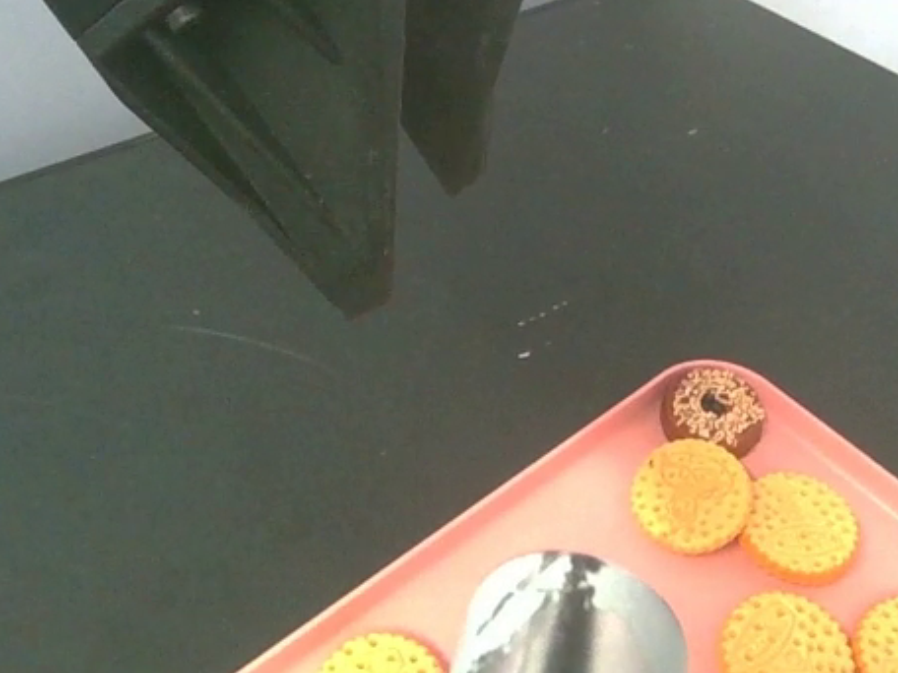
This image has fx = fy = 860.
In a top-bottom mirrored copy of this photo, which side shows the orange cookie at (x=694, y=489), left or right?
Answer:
Right
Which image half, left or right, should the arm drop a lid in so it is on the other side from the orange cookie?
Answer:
Left
